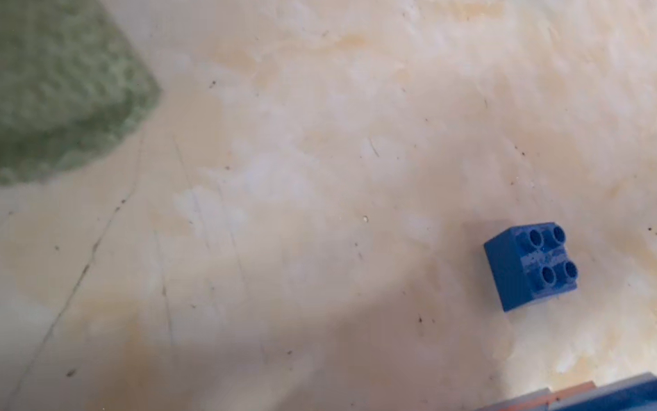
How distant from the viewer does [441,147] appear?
0.711ft

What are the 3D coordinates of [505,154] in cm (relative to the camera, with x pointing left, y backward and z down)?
(-9.2, -23.3, -2.5)

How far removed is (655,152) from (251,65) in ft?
0.929

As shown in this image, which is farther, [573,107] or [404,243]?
[573,107]

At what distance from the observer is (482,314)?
18.8 centimetres

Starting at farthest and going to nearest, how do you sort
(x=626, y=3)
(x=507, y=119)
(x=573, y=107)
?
(x=626, y=3)
(x=573, y=107)
(x=507, y=119)

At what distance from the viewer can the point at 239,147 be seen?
0.178 meters

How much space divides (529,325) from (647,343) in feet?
0.300

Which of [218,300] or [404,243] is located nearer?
[218,300]

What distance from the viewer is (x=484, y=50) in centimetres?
25.8

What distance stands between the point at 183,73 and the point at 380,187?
0.254ft

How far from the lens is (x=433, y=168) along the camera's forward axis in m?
0.210

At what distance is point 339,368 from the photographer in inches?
6.20

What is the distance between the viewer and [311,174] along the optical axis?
0.605 ft

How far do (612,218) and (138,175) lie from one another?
0.241m

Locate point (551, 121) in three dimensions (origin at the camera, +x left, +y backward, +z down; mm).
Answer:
(-131, -260, -47)

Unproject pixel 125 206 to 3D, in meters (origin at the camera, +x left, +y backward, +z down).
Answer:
(0.056, -0.156, 0.001)

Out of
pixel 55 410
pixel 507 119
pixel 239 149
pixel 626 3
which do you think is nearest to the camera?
pixel 55 410

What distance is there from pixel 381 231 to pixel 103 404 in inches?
4.00

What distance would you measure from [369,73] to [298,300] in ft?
0.340

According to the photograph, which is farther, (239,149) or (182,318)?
(239,149)

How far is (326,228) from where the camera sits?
17.8 centimetres

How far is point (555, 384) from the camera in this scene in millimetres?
187
